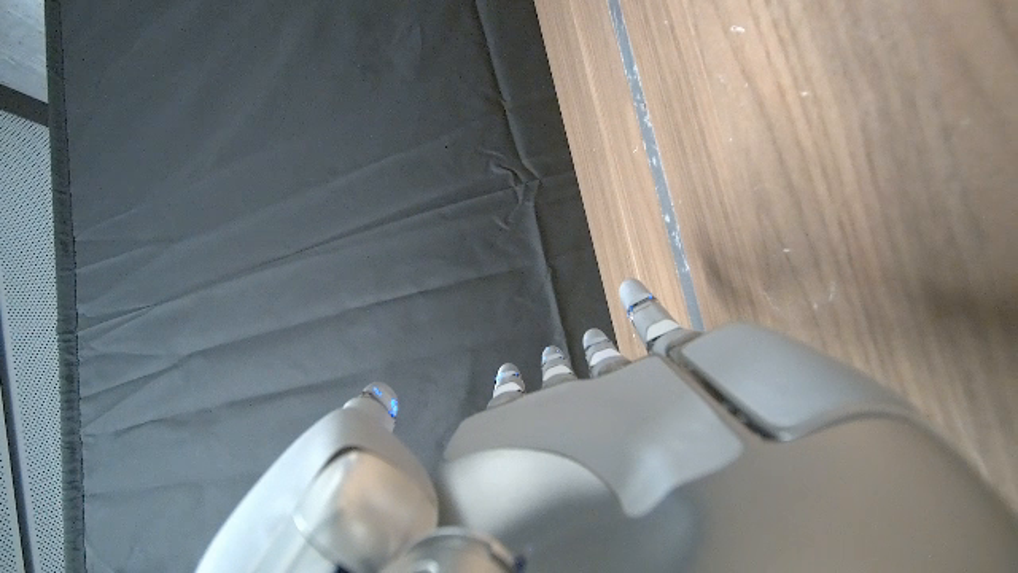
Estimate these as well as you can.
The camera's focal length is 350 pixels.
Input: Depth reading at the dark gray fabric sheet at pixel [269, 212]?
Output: 54.4 cm
